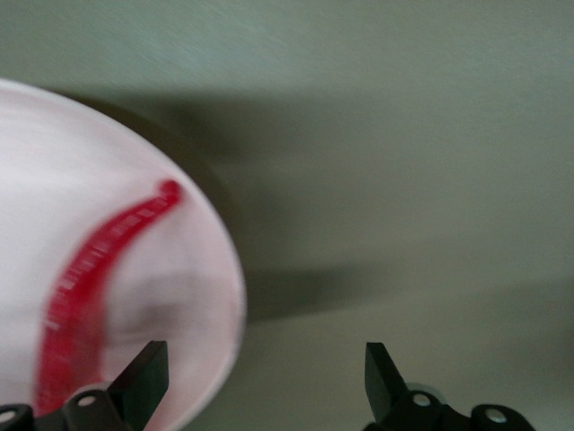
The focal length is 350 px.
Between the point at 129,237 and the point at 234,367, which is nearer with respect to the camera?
the point at 129,237

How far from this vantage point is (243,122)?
17.0cm

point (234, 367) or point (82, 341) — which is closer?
point (82, 341)

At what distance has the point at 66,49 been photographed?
144 millimetres

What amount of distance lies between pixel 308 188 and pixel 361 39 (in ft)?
0.256

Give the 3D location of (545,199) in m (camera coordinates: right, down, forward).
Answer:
(0.169, -0.013, 0.227)

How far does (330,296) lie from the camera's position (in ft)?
0.704

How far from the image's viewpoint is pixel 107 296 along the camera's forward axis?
175 mm

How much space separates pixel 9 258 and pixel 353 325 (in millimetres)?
190

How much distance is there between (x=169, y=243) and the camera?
16.8 centimetres

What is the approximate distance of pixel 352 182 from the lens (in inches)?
7.58

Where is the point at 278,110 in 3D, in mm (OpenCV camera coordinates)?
(-6, -53, 171)

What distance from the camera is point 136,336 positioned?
0.185 meters

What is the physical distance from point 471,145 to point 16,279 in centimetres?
24.8

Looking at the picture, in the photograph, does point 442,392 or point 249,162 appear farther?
point 442,392

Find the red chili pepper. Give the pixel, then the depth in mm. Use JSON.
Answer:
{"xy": [90, 278], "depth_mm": 166}

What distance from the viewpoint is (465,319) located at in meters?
0.246
